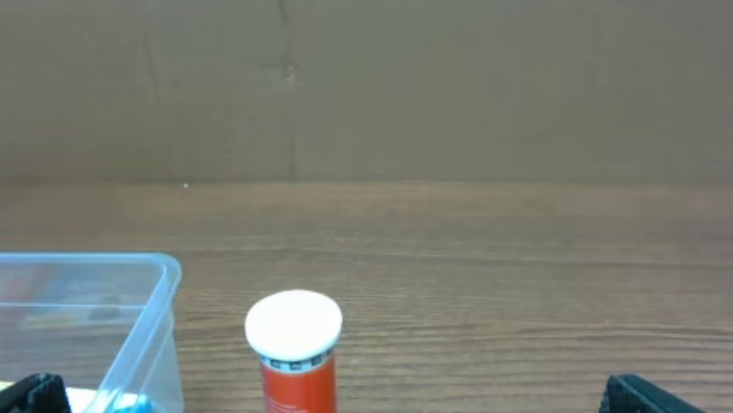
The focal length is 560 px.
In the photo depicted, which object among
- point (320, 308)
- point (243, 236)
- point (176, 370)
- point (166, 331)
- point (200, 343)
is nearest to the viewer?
point (320, 308)

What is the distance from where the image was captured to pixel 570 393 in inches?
13.71

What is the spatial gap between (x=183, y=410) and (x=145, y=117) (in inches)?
15.13

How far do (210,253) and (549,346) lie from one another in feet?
0.959

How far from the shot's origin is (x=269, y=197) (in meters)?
0.603

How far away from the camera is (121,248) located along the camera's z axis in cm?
50.7

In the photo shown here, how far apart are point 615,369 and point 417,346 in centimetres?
12.6

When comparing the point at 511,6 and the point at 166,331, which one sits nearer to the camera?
the point at 166,331

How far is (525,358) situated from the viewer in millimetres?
376

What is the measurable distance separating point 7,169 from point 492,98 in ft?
1.877

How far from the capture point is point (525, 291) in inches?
17.50

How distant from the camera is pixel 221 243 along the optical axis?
0.515 meters

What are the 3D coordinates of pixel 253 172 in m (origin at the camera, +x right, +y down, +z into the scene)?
(-0.131, -0.039, 0.637)

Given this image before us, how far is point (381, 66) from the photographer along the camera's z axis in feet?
1.895

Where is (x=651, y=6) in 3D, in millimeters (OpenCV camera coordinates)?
(268, -190, 544)

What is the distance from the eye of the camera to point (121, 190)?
62.8 cm

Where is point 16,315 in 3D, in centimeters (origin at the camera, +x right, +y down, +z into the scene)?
(-21.5, 6.7, 32.6)

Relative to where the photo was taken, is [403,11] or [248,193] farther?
[248,193]

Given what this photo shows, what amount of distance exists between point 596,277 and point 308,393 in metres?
0.336

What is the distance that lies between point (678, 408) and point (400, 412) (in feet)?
0.894

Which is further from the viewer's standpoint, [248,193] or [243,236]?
[248,193]

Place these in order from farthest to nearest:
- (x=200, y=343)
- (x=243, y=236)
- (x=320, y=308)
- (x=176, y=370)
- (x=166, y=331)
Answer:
(x=243, y=236) > (x=200, y=343) > (x=176, y=370) > (x=166, y=331) > (x=320, y=308)

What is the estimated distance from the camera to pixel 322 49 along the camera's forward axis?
572mm
